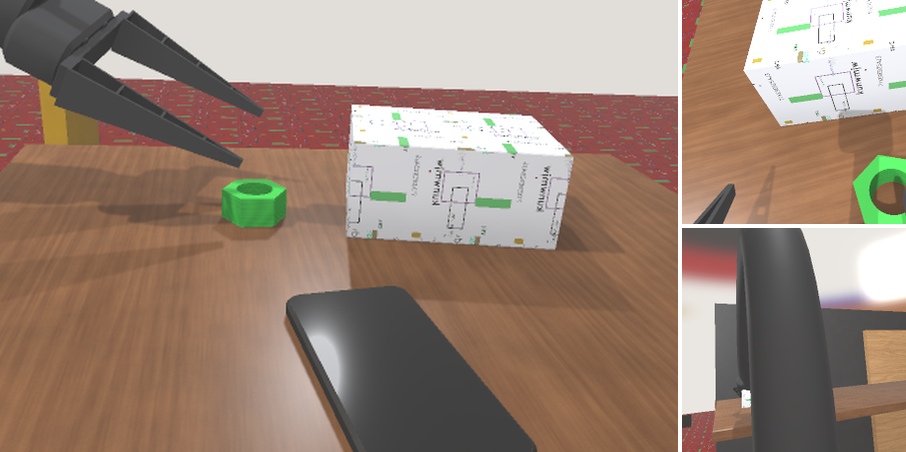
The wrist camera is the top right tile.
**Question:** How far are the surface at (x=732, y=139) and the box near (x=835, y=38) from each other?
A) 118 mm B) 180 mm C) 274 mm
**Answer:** A) 118 mm

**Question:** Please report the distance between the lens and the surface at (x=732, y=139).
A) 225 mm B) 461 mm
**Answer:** A) 225 mm

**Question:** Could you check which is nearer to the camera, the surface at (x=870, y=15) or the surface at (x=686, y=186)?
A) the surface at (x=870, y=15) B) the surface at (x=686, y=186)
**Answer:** A) the surface at (x=870, y=15)

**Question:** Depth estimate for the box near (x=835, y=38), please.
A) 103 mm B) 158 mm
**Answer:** B) 158 mm

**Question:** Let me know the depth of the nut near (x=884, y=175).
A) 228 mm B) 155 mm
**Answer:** B) 155 mm

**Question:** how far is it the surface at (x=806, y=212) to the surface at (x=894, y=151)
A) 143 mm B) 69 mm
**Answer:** B) 69 mm

